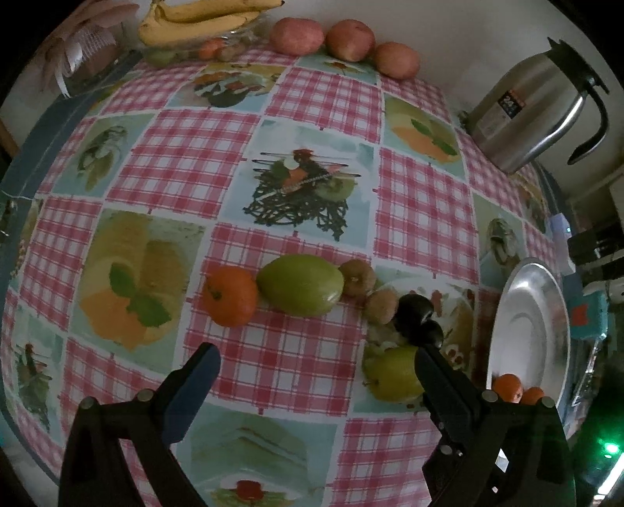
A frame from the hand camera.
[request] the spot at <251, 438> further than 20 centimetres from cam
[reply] No
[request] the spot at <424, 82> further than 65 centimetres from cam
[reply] No
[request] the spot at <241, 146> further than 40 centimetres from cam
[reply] No
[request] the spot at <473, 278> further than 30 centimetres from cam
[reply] No
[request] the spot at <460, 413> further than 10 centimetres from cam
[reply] No
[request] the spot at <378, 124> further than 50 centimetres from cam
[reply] No
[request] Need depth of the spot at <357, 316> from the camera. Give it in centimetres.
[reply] 16.9
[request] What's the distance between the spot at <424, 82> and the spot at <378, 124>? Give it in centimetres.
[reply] 22.1
